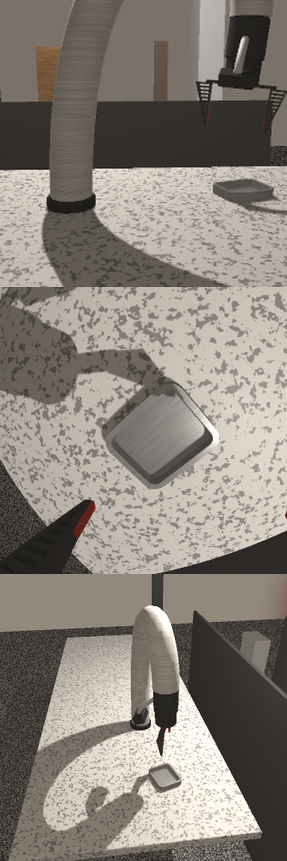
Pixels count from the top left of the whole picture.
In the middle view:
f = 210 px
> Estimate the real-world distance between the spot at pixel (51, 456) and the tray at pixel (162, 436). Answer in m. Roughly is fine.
0.15 metres
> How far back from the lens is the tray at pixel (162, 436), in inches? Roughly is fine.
9 inches
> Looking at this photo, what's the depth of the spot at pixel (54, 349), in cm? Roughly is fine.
22 centimetres
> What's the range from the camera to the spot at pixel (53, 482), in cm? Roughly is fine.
28 centimetres
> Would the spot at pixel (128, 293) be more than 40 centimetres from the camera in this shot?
no
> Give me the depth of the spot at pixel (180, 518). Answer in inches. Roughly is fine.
11 inches
